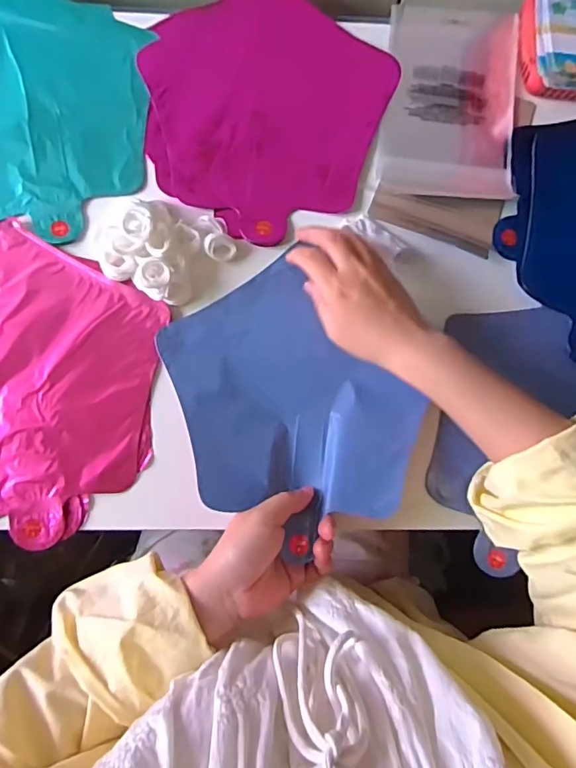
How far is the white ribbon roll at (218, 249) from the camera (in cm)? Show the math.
Opposite edges: (203, 247), (237, 247)
Real size ≈ 2.9 cm
Apparent size = 237 - 203 = 34 px
Focal length ≈ 510 px
Distance from the camera = focal length · real size / apparent size = 510 · 2.9 / 34 = 43.5 cm
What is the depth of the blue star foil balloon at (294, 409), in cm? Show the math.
Opposite edges: (240, 285), (385, 518)
Real size ≈ 22.9 cm
Apparent size = √((385 - 240)² + (518 - 285)²) = 274 px
Distance from the camera = focal length · real size / apparent size = 510 · 22.9 / 274 = 42.6 cm
